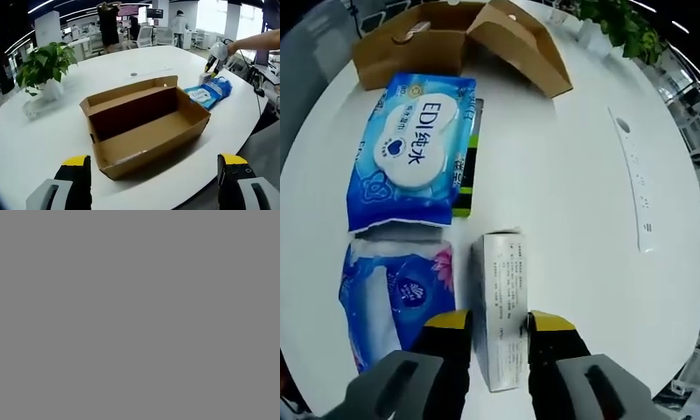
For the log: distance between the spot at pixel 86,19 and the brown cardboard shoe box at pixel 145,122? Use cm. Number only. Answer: 668.7
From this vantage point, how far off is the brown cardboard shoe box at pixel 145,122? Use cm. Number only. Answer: 37.2
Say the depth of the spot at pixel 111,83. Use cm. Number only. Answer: 58.5
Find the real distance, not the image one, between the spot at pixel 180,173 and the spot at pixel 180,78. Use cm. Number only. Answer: 48.5
